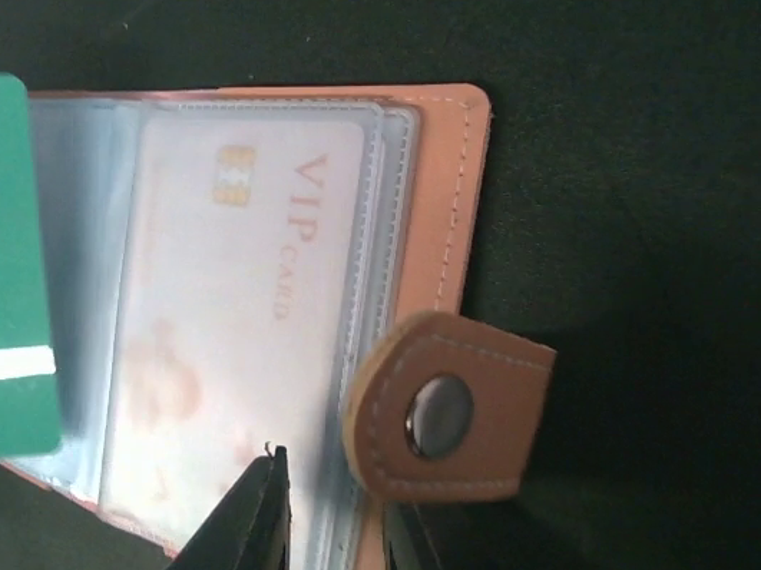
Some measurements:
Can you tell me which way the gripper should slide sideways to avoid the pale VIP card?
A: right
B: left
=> A: right
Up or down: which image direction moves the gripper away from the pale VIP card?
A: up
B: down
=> B: down
